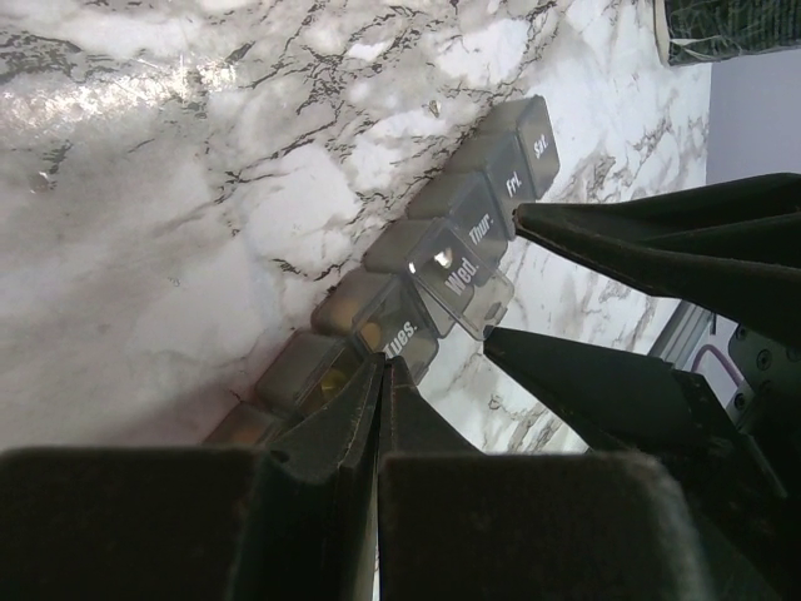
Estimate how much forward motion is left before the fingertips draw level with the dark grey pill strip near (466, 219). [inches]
The dark grey pill strip near (466, 219): 2.4 inches.
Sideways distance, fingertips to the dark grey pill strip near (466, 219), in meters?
It's 0.030 meters right.
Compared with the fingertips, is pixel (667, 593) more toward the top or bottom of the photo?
Pixel (667, 593) is nearer the bottom of the photo than the fingertips.
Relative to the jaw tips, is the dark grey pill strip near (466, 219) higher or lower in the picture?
In the picture, the dark grey pill strip near (466, 219) appears higher than the jaw tips.
